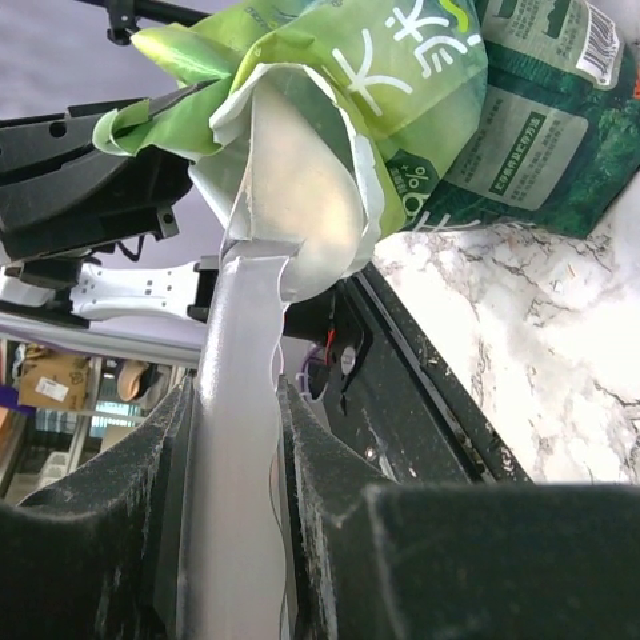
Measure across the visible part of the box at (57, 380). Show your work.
Physical size ≈ 29.3 cm
Endpoints: (22, 377), (86, 384)
Apparent size = sqrt((86 - 22)^2 + (384 - 377)^2) = 64 px
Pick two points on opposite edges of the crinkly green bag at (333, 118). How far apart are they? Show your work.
Physical size ≈ 16.0 cm
Endpoints: (103, 118), (479, 118)
Apparent size = 479 - 103 = 376 px
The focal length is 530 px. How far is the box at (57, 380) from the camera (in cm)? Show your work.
Depth = focal length * physical size / apparent size = 530 * 29.3 / 64 = 242.6 cm
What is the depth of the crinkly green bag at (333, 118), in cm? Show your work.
Depth = focal length * physical size / apparent size = 530 * 16.0 / 376 = 22.6 cm
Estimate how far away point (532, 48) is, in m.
0.220
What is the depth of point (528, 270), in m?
0.292
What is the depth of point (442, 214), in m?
0.269
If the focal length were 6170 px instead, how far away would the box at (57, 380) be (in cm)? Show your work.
Depth = focal length * physical size / apparent size = 6170 * 29.3 / 64 = 2824.7 cm
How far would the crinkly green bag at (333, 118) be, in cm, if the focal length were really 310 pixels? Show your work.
Depth = focal length * physical size / apparent size = 310 * 16.0 / 376 = 13.2 cm
